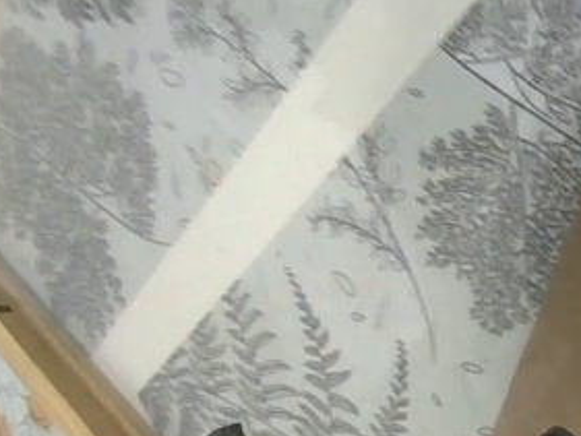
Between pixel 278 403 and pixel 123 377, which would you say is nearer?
pixel 278 403

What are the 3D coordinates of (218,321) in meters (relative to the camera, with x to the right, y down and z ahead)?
(-0.021, 0.032, 0.275)

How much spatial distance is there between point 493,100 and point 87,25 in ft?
0.533

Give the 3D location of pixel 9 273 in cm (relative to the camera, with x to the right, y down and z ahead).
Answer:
(-11.2, 2.4, 37.4)

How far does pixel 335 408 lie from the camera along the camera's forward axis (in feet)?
0.788

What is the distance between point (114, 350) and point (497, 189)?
0.176 meters

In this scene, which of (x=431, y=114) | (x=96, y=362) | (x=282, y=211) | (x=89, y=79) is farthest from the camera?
(x=96, y=362)

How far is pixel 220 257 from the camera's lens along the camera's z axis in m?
0.271

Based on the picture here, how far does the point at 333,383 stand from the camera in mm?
240

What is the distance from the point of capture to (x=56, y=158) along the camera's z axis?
13.15 inches

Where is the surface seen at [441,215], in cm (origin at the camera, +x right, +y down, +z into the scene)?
(3.5, 0.0, 20.6)

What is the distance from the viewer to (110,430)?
316 millimetres

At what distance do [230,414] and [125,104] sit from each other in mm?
104

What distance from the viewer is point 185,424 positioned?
0.297 meters

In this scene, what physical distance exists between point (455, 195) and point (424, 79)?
2.7 centimetres

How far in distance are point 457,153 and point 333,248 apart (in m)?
0.048

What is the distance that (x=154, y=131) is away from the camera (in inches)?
11.34

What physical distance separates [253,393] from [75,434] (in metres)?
0.087

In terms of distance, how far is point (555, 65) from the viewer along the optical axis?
0.181 metres

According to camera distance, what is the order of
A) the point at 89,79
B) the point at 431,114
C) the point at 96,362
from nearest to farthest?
1. the point at 431,114
2. the point at 89,79
3. the point at 96,362

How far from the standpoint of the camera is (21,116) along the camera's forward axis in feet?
1.144

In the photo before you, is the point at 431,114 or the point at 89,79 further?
the point at 89,79

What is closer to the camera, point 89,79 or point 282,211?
point 282,211
